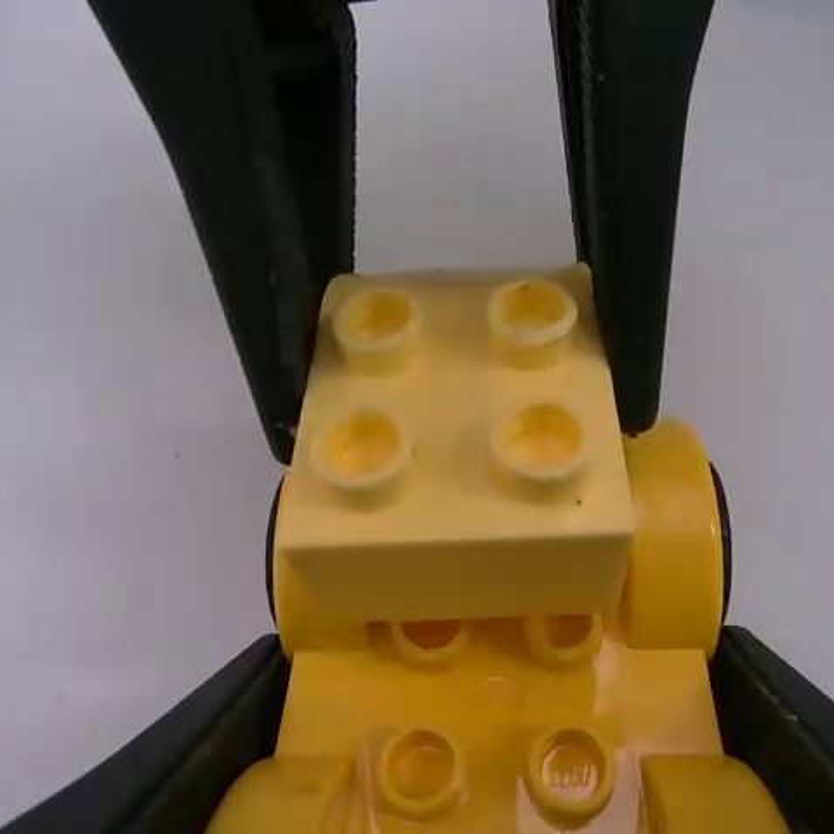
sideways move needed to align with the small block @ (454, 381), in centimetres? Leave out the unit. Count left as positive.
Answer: 0.5
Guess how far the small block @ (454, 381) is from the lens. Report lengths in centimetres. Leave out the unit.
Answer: 6.9
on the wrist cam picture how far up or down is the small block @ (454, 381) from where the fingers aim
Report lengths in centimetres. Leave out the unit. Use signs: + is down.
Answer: -4.6
